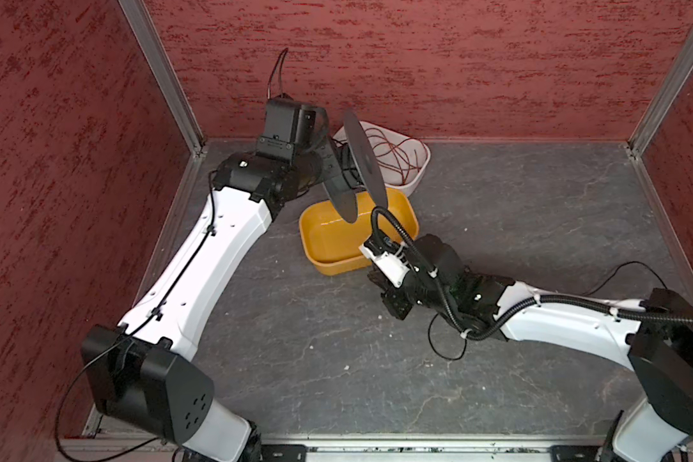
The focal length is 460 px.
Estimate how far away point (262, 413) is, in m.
0.823
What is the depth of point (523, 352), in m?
0.889
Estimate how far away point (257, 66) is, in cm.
108.6
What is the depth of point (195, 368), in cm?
44.7
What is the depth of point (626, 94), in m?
1.149
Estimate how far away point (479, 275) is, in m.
0.688
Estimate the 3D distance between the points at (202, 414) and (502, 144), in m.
0.972
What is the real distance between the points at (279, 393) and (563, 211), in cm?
73.1
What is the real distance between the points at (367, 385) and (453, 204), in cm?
46.2
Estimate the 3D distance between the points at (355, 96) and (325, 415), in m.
0.717
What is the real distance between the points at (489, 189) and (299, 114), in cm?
66.6
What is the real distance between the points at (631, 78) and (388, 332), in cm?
82.1
